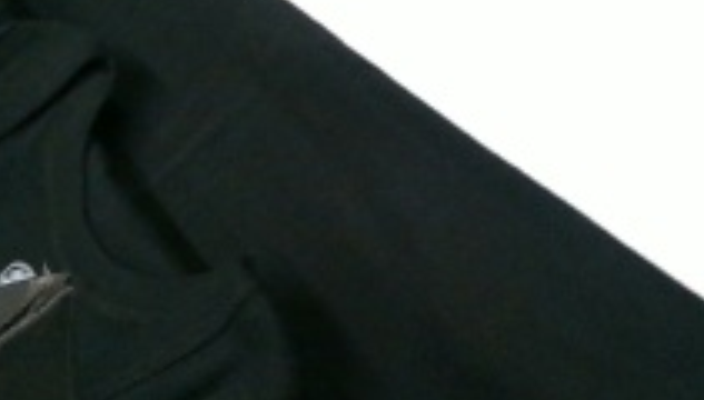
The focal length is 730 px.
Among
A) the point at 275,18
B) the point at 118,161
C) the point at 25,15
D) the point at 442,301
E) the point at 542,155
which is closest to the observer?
the point at 442,301

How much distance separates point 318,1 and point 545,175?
120mm

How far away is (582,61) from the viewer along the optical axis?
242mm

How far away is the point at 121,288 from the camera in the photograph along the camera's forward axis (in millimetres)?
220

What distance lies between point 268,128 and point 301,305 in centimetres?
7.1

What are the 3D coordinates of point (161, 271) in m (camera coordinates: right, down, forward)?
(-0.057, 0.022, 0.218)

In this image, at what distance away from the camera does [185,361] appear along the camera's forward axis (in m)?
0.190

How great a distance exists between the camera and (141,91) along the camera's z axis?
0.285m

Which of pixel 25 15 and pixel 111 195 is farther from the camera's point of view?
pixel 25 15

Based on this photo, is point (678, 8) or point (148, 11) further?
point (148, 11)

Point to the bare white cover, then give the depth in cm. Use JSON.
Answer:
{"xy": [688, 45], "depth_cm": 23.6}

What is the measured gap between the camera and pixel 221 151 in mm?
258

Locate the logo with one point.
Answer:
(1,278)

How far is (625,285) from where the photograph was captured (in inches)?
7.68

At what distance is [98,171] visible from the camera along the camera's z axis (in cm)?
24.7

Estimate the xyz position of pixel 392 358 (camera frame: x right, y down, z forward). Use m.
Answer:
(0.011, 0.045, 0.201)

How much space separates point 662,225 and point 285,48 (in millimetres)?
147

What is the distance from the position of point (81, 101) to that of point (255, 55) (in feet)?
0.213

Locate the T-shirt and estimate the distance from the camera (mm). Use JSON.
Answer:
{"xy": [321, 328], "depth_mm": 212}

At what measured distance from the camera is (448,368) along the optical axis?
195 mm
